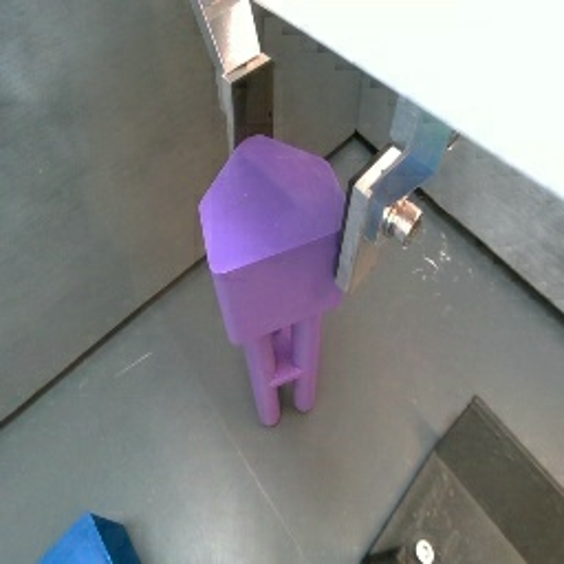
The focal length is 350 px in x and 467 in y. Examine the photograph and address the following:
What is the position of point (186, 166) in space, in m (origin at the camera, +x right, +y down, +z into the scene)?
(-0.074, -0.073, 0.285)

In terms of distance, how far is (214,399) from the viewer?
0.839 ft

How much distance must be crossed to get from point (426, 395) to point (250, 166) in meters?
0.189

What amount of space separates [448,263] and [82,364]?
0.315 metres

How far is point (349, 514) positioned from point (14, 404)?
0.788 feet

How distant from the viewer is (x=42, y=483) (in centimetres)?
23.0

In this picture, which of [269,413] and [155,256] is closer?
[269,413]

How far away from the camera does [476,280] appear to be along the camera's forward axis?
11.96 inches

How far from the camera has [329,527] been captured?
22.2 cm

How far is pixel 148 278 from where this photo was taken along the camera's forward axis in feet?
0.918

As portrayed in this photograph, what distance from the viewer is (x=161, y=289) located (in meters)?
0.286

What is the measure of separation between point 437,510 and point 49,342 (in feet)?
0.926

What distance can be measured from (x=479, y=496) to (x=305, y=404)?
0.121 metres

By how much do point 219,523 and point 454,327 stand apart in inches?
8.47

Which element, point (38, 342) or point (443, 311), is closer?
point (38, 342)

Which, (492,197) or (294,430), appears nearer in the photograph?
(294,430)

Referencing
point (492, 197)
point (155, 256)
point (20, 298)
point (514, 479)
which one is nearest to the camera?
point (514, 479)

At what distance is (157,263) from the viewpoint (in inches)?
11.11

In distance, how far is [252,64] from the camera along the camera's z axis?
0.152 metres

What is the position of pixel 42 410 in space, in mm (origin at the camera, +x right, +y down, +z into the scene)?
(-170, 69, 250)

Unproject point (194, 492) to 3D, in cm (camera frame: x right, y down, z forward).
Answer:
(-5.4, 10.4, 22.9)

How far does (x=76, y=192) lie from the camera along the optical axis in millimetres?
248

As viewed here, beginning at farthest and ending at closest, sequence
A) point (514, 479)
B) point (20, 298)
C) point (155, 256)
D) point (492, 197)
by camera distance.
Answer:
point (492, 197)
point (155, 256)
point (20, 298)
point (514, 479)
